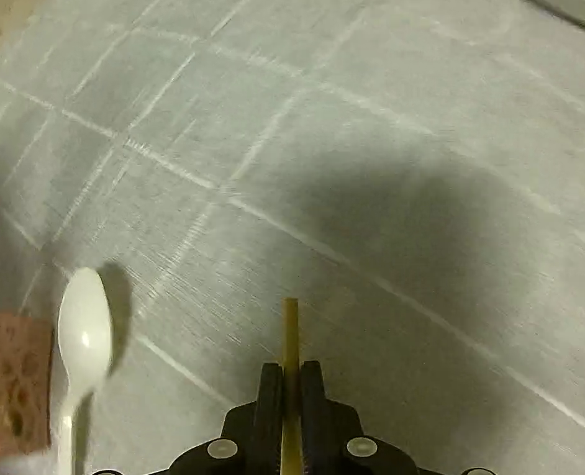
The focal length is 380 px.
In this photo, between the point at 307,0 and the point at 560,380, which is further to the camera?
the point at 307,0

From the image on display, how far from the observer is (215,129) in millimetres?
179

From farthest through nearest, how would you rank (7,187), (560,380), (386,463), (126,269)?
(7,187) > (126,269) > (560,380) > (386,463)

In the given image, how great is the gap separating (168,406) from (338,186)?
0.12 m

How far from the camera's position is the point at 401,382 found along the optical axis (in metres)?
0.14

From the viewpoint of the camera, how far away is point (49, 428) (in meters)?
0.15

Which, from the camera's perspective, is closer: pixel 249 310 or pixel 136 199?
pixel 249 310

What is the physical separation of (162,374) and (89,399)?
0.04m

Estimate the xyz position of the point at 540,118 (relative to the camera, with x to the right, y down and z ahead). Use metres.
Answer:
(0.124, -0.063, 0.157)

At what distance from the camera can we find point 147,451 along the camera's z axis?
0.457 feet

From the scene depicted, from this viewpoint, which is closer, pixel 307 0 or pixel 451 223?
pixel 451 223

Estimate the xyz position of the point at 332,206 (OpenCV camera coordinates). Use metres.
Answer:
(0.017, -0.013, 0.159)

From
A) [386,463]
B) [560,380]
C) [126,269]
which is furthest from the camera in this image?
[126,269]

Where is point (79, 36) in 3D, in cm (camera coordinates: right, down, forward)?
(-15.8, -15.6, 22.7)

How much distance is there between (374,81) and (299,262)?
0.321 ft

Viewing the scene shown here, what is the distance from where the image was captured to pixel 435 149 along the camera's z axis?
0.16 metres

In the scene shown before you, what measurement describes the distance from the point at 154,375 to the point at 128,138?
0.12m

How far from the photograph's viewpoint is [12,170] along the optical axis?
0.650 ft

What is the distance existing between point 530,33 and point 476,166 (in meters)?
0.11

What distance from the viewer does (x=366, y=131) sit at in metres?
0.17

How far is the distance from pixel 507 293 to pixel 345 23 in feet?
0.53

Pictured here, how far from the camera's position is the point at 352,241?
0.15 m

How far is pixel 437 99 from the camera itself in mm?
167
